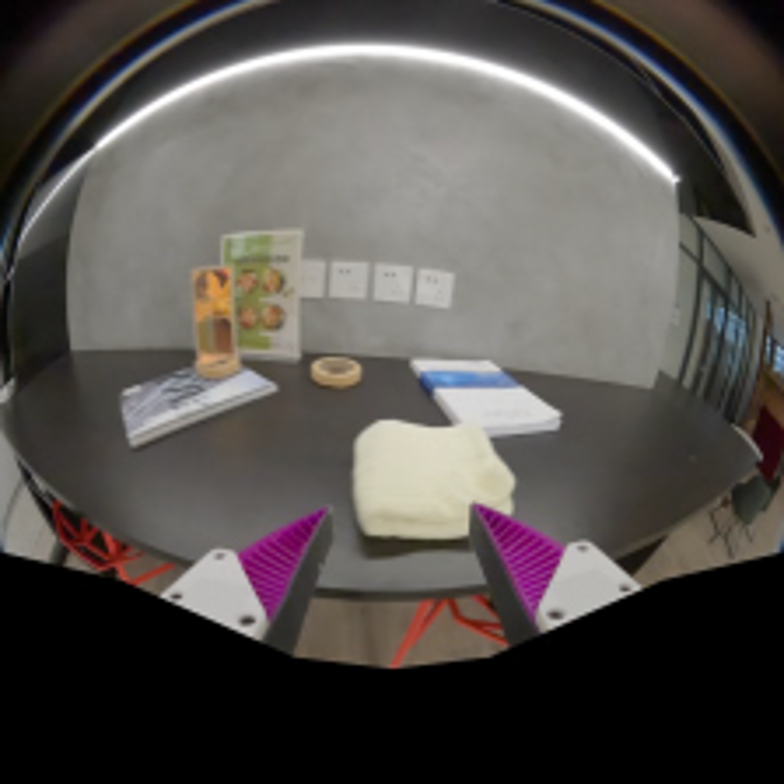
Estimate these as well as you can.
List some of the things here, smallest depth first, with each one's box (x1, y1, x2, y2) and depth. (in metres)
1. cream folded towel: [354, 420, 514, 539]; 0.313 m
2. gray magazine: [119, 368, 276, 448]; 0.426 m
3. tan tape roll: [196, 357, 242, 378]; 0.559 m
4. blue and white book: [413, 360, 564, 438]; 0.588 m
5. green and white box: [220, 231, 304, 360]; 0.608 m
6. tan tape roll: [312, 357, 360, 388]; 0.638 m
7. red metal chair: [392, 595, 508, 668]; 0.643 m
8. white wall socket: [301, 259, 326, 298]; 0.673 m
9. white wall socket: [329, 262, 368, 301]; 0.687 m
10. white wall socket: [374, 262, 413, 304]; 0.694 m
11. white wall socket: [416, 270, 455, 308]; 0.707 m

